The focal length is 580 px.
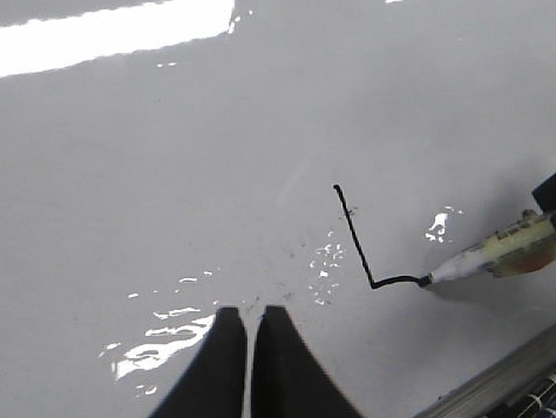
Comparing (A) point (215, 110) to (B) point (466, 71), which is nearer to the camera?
(A) point (215, 110)

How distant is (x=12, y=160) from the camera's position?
0.807 feet

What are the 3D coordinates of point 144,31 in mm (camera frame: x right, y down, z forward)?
(-67, -89, 284)

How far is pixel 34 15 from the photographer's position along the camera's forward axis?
0.259 m

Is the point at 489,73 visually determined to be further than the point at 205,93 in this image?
Yes

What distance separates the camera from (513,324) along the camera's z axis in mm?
379

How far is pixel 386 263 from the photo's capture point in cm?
33.4

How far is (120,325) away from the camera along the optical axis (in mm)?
256

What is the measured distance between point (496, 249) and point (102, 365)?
0.221 m

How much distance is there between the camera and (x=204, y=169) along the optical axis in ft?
0.948

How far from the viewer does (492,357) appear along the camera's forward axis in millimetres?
363

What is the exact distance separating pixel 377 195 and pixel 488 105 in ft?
0.390

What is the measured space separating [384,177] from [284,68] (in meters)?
0.087

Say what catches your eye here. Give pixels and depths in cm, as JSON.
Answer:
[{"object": "whiteboard", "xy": [110, 161], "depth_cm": 26.6}]

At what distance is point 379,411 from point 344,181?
0.405 feet

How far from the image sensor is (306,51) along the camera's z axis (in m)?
0.330

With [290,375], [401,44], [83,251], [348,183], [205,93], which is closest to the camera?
[290,375]

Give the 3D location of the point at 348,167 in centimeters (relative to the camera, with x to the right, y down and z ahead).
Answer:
(4.1, -2.4, 33.2)
